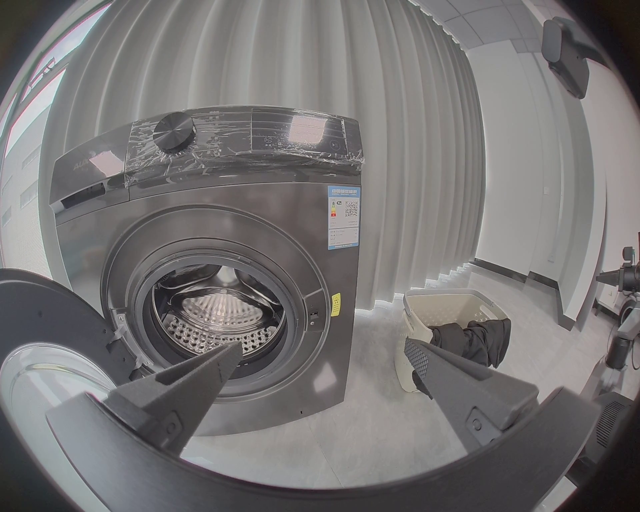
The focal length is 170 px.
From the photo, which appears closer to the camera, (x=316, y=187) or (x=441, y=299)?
(x=316, y=187)

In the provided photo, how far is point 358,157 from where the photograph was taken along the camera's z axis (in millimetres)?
263

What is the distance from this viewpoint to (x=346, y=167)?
0.267 meters

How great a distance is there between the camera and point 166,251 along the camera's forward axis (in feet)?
0.683

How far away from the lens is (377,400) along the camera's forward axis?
518 millimetres

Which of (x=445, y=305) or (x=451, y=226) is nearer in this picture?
(x=445, y=305)

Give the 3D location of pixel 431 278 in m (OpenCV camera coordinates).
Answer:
(0.991, 0.202, 1.373)

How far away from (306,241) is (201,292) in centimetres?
46.6

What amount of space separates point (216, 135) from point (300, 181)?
138mm

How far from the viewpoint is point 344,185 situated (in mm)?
279

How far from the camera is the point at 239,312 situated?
0.569 metres

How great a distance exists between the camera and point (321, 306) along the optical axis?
339mm

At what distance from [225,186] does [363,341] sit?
2.929 feet

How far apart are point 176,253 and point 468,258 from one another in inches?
97.31

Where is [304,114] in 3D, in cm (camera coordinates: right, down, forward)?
(-2.3, -22.2, 22.3)

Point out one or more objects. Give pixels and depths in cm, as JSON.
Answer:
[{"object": "steel drum", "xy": [220, 313], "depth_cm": 53.3}]

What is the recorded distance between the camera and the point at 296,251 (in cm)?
28.6

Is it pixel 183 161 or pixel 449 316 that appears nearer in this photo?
pixel 183 161
